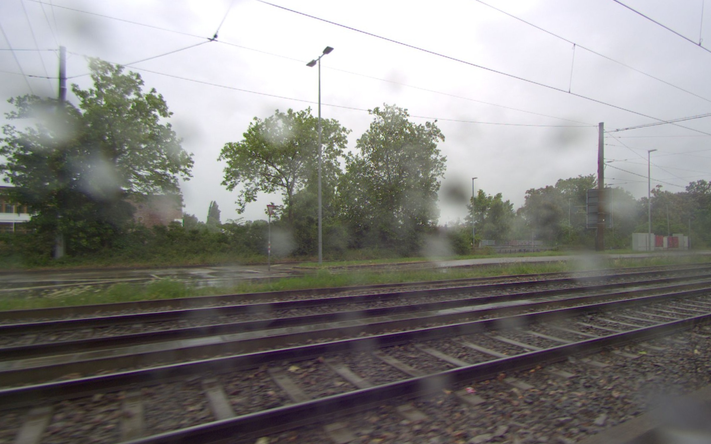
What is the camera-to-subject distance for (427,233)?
3923 centimetres

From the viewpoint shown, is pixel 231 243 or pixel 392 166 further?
pixel 392 166

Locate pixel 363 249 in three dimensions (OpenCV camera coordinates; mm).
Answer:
(777, 2339, 34162)

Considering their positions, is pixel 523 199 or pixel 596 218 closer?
pixel 596 218

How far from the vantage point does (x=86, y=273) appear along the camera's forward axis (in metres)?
22.7

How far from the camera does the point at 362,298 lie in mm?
8664

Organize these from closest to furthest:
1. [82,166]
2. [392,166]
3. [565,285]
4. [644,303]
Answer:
[644,303]
[565,285]
[82,166]
[392,166]

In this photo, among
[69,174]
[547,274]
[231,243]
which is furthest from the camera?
[231,243]

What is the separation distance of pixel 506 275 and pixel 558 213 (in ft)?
176

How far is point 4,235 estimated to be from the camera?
23.0 metres

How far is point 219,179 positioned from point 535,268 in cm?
2281

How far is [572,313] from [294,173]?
2602 centimetres

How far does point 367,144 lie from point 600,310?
30.1m

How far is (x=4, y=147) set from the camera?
20994 mm

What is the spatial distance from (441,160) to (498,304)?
32.9 meters

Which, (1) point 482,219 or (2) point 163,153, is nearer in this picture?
(2) point 163,153

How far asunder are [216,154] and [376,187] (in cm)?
1787

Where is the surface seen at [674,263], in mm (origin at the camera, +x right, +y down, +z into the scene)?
(14675, 1833, 17656)

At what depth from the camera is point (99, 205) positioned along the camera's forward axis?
23.8m

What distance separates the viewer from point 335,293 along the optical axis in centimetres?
924

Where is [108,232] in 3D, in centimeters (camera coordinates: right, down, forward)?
(-1479, 65, 2391)

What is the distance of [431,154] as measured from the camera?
1562 inches

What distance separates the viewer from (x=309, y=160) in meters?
28.9
